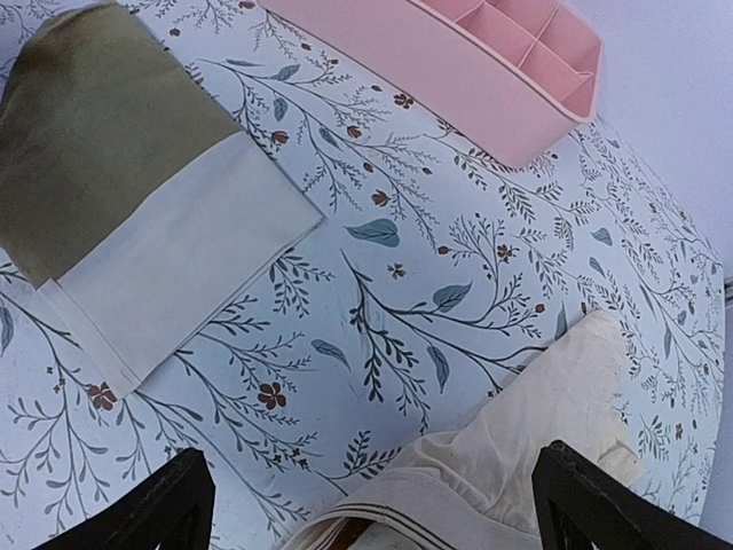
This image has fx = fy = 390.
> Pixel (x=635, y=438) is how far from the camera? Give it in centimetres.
25.1 cm.
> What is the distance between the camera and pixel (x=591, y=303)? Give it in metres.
0.281 m.
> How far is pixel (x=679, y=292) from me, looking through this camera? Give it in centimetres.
34.1 cm.
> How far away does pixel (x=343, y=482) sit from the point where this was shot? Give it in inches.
7.1 in.
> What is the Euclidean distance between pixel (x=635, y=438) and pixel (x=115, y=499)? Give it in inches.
14.3 in.
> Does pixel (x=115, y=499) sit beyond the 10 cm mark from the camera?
Yes.
